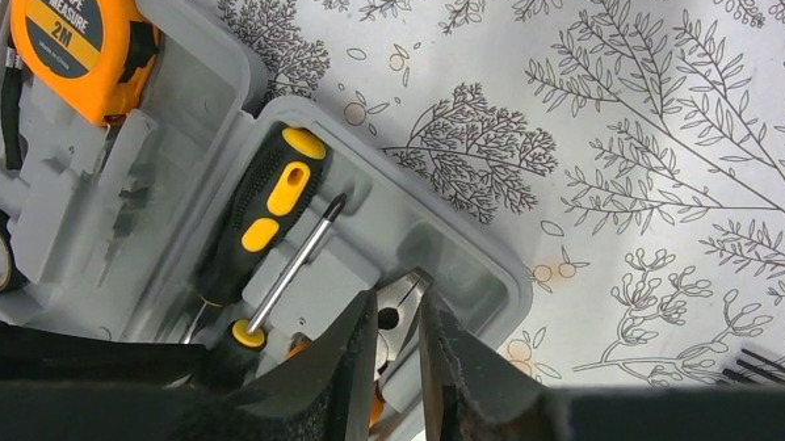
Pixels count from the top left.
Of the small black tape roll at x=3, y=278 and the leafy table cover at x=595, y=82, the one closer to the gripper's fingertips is the leafy table cover.
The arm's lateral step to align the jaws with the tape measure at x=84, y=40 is 0.12 m left.
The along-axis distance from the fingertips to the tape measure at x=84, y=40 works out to 0.11 m.
